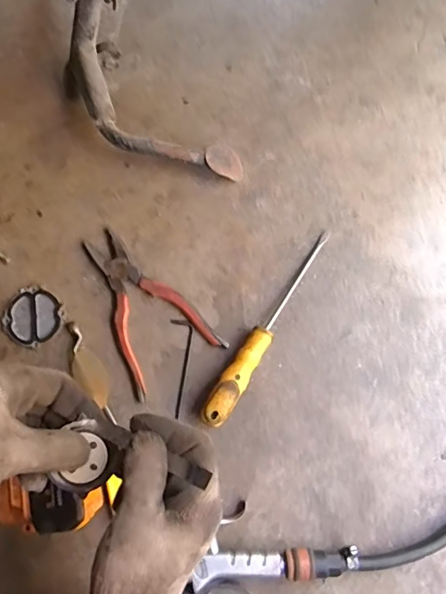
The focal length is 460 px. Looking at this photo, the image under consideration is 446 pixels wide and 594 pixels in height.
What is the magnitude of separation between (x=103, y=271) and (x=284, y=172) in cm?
24.0

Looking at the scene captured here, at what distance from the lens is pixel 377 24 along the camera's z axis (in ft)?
1.939

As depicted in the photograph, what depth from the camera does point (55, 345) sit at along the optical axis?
1.662 ft

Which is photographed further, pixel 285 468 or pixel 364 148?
pixel 364 148

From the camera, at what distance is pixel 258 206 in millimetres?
537

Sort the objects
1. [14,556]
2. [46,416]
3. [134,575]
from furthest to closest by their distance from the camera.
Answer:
[14,556]
[46,416]
[134,575]

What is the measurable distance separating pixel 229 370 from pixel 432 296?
0.245m

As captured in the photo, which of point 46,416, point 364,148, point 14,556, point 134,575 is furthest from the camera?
point 364,148

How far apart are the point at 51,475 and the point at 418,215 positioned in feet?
1.523

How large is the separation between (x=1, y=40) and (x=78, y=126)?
0.538 ft

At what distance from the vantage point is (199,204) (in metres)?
0.540

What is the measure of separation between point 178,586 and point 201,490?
0.056 meters

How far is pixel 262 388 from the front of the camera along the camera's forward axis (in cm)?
49.5

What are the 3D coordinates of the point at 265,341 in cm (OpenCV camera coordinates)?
(4.5, 4.6, 48.4)

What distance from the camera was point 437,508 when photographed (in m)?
0.474

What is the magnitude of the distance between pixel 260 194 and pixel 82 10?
261 mm

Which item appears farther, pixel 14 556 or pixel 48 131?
pixel 48 131

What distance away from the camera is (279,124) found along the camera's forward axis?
1.835ft

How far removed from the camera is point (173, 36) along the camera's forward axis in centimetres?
58.2

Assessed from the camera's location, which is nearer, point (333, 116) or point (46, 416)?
point (46, 416)

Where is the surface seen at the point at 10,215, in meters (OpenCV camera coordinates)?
(-0.248, -0.095, 0.539)

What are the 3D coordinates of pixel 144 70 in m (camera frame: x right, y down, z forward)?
(-0.097, -0.281, 0.572)

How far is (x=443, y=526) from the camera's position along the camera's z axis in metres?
0.466
